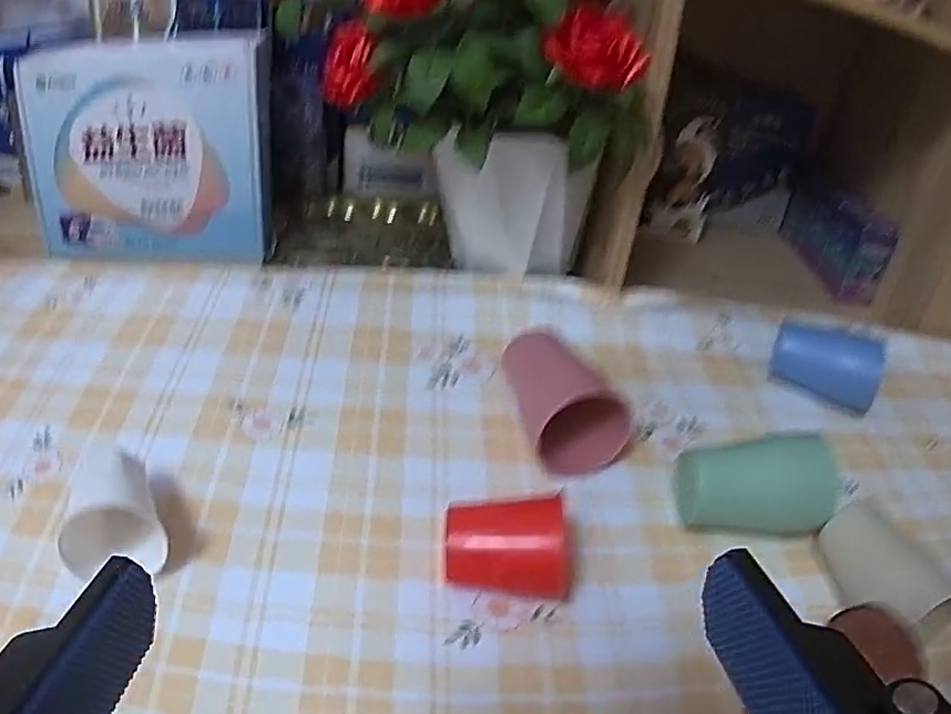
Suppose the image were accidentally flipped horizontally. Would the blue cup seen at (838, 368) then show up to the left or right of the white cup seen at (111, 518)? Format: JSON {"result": "left"}
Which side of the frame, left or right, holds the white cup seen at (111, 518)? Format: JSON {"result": "left"}
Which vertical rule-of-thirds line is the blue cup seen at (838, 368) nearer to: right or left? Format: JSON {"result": "right"}
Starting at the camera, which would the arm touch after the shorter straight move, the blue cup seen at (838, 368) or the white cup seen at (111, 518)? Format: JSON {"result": "the white cup"}
